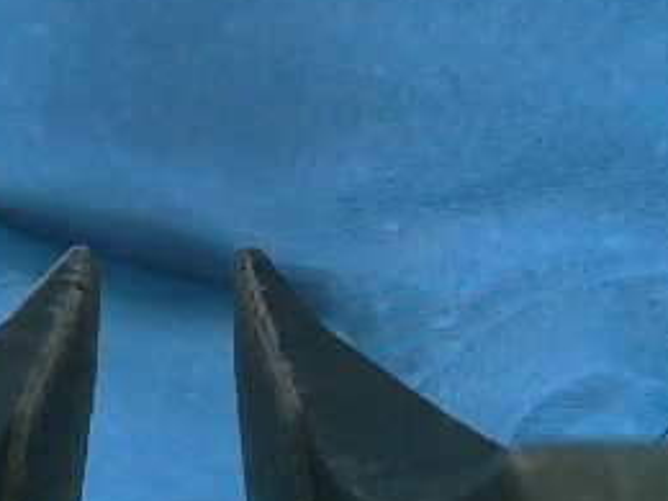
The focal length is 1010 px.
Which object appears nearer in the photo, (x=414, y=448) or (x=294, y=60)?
(x=414, y=448)

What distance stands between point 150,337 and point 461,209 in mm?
62

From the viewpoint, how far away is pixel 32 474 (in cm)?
8.2

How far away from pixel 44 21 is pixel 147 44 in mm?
17

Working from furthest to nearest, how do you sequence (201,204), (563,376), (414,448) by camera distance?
1. (563,376)
2. (201,204)
3. (414,448)

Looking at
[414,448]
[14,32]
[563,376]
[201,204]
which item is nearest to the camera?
[414,448]

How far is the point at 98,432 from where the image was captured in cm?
20.2

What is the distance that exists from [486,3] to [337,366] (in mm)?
75

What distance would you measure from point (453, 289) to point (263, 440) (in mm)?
90

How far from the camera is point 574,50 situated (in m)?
0.16

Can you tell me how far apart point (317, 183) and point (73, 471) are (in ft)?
0.24

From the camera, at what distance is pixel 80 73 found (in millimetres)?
159

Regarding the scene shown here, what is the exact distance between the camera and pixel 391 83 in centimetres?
16.1

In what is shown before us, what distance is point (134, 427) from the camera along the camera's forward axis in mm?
201

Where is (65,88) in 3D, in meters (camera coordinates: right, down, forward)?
(-0.044, -0.026, 0.161)

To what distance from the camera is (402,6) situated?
0.15 meters

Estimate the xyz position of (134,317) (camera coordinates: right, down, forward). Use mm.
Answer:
(-37, 12, 187)

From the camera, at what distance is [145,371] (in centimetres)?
19.4

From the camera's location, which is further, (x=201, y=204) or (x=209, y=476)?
(x=209, y=476)

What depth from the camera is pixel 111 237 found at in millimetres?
178

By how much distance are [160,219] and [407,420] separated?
98mm

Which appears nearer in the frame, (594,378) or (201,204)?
(201,204)

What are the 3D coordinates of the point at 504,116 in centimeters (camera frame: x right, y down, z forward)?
(2.7, -2.2, 16.6)
